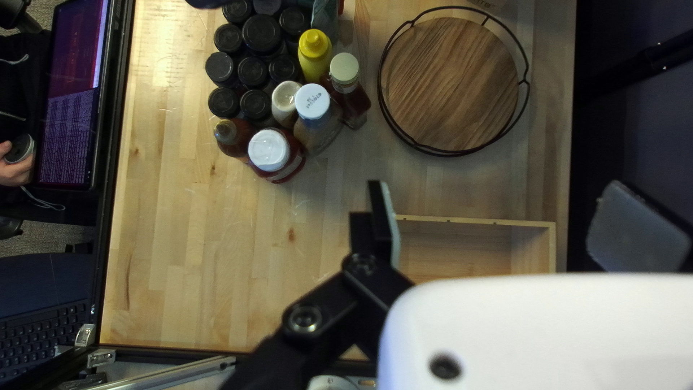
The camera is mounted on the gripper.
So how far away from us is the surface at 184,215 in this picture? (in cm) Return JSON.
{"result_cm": 64.1}
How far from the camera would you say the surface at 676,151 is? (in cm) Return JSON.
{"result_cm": 63.1}
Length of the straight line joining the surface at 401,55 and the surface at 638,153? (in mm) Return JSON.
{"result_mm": 483}
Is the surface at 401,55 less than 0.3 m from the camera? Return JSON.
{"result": false}
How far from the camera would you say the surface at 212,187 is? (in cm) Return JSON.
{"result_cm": 64.3}
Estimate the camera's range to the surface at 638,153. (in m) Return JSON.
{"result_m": 0.701}
